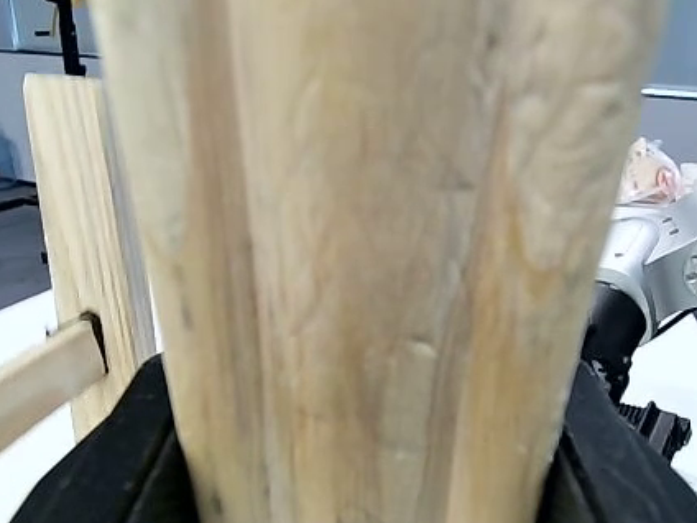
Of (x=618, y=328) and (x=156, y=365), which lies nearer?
(x=156, y=365)

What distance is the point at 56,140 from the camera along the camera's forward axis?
18.8 centimetres

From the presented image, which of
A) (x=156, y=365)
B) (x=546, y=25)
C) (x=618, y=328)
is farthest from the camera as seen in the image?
(x=618, y=328)

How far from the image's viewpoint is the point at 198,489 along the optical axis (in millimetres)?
63

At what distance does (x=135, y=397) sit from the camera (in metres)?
0.07

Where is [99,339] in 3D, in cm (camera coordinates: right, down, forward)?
(-9.8, 3.1, 20.4)

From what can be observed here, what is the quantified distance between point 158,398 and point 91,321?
155 mm

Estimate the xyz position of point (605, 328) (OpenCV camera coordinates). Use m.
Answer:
(0.135, 0.035, 0.252)

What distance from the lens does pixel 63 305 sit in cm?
20.7

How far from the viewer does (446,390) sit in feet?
0.18

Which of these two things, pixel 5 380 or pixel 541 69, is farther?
pixel 5 380

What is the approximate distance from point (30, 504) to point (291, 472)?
0.093 ft

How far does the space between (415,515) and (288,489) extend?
1.6 centimetres

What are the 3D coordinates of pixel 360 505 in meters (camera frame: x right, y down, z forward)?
(0.002, 0.030, 0.060)

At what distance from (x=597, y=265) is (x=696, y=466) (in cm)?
40.7

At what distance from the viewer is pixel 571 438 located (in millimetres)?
58

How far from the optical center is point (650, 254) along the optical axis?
270 mm

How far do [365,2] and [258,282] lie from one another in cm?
2.8

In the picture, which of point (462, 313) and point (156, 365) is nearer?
point (462, 313)

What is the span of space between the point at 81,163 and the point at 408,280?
17.3cm

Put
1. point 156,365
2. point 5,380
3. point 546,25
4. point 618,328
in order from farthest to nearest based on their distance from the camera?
point 618,328 → point 5,380 → point 156,365 → point 546,25

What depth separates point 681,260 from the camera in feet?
0.86

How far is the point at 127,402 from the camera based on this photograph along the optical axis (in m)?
0.07
